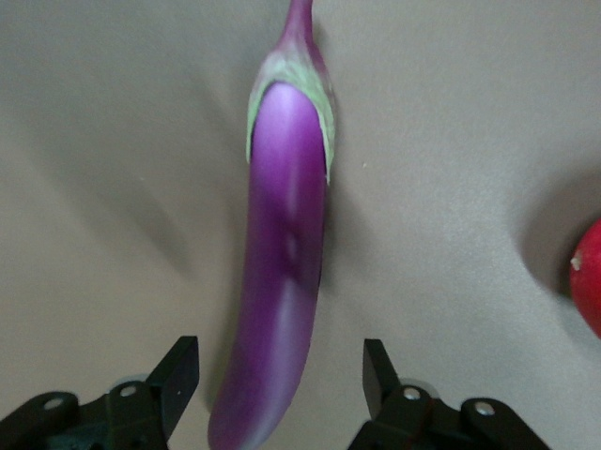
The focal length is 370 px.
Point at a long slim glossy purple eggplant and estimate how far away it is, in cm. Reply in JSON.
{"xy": [285, 267], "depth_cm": 15.4}
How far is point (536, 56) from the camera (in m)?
0.155
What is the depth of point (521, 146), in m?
0.166
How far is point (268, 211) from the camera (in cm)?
14.8
